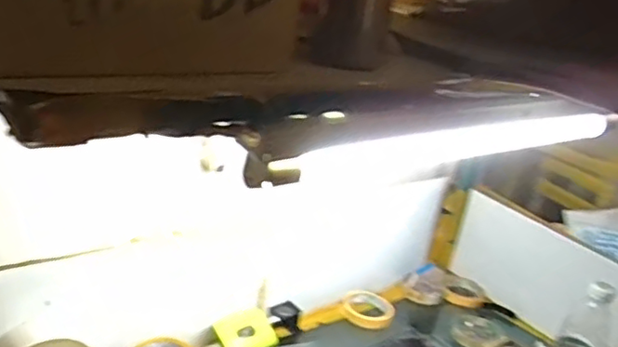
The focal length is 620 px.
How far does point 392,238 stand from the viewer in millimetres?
1433

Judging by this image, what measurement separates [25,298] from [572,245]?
970 mm

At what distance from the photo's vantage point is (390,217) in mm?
1427

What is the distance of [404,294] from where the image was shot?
52.76 inches

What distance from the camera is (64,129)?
1.219ft

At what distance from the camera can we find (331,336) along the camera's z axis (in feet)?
3.81

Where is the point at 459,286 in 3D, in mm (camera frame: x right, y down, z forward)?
(318, 244, 1373)

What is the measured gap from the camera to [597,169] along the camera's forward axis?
1.35 m

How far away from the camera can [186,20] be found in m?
0.44

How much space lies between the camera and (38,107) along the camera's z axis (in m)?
0.35

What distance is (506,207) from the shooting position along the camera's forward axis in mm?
1308

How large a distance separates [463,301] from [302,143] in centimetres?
91.7

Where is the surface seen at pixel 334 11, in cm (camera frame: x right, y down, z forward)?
(2.2, -15.3, 60.1)

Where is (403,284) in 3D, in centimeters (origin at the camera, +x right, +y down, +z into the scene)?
(19.7, 23.6, 134.3)

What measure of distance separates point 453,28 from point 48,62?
2.620 ft

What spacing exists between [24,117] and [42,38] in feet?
0.19
